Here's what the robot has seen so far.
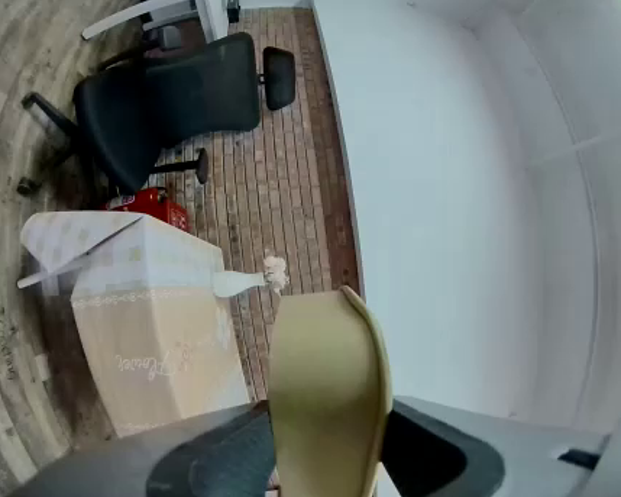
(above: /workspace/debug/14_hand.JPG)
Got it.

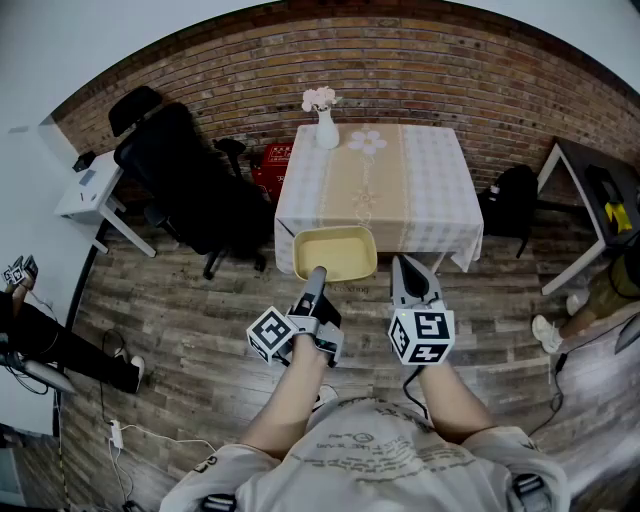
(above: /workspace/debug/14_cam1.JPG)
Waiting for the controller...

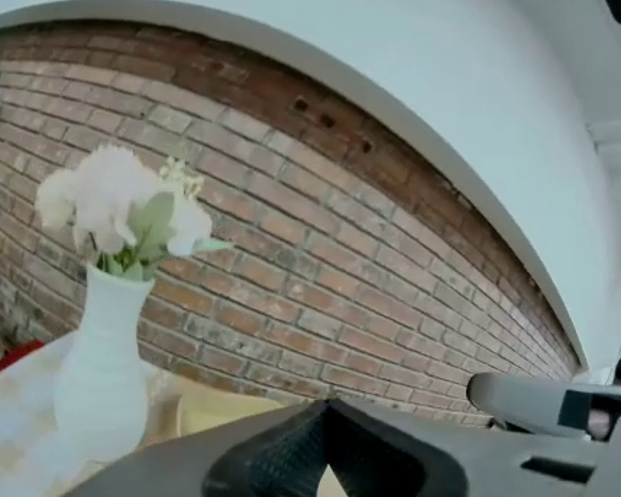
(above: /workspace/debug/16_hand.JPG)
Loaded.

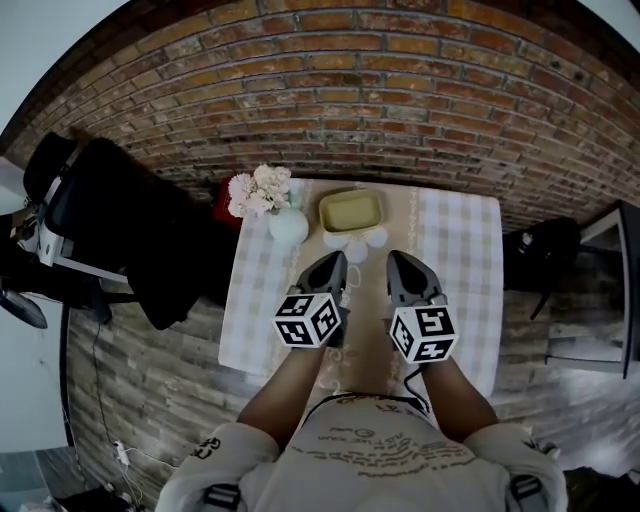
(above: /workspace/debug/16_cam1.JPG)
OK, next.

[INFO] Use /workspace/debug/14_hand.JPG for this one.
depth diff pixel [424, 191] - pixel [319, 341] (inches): 44.9
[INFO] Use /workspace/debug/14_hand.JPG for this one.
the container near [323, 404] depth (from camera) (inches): 3.1
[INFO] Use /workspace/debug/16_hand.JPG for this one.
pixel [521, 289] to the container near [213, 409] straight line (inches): 48.1
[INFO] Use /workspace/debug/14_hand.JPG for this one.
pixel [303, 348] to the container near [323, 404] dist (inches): 1.1
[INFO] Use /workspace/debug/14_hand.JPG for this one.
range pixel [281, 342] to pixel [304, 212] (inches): 47.9
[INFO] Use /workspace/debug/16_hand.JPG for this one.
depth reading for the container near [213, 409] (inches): 11.1
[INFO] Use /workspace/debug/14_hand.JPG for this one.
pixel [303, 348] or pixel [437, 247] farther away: pixel [437, 247]
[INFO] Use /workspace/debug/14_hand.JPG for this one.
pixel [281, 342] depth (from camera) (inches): 3.6
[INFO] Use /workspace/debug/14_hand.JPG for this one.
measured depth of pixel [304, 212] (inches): 50.5
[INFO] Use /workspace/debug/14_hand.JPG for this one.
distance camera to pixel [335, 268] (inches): 49.6
